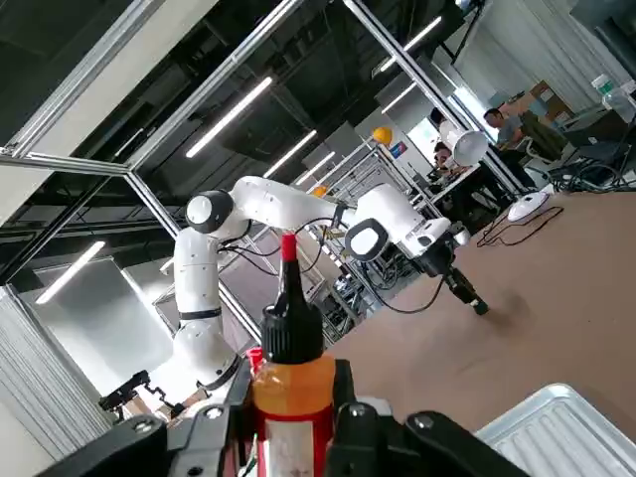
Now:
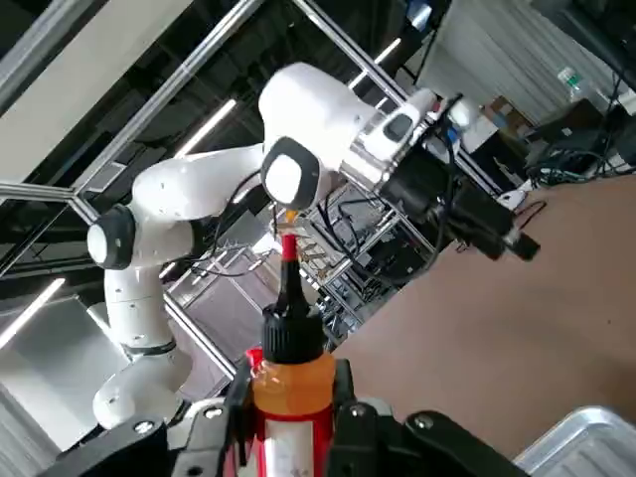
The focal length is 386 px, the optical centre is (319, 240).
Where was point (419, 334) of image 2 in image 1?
[435, 318]
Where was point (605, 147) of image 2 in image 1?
[622, 162]
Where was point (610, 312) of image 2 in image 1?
[591, 314]
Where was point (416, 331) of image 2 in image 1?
[432, 316]
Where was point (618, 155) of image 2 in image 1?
[632, 171]
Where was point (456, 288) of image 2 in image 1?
[472, 280]
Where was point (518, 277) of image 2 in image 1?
[526, 277]
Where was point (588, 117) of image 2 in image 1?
[614, 128]
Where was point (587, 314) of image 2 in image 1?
[574, 314]
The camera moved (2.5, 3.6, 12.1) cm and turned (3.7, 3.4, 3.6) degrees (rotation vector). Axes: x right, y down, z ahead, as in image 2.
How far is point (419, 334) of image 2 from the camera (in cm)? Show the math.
Match in image 1: (435, 318)
Lens distortion: small
Without the rotation = (435, 318) rotated by (-3.7, -3.4, -3.6) degrees = (417, 336)
Parallax in x = 417 - 419 = -2 px, too small to triangulate
Depth ≈ 88.7 cm
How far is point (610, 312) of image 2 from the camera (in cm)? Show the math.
Match in image 1: (591, 314)
Lens distortion: small
Without the rotation = (591, 314) rotated by (-3.7, -3.4, -3.6) degrees = (566, 321)
Parallax in x = 566 - 610 = -44 px
Pixels from centre = 566 - 319 = 247 px
Depth = (focal length · move right - pixels from centre · move ahead) / parallax = (386 · 2.5 - 247 · 12.1) / (-44) = (965 - 2988.7) / (-44) = -2023.7 / (-44) = 46.0 cm
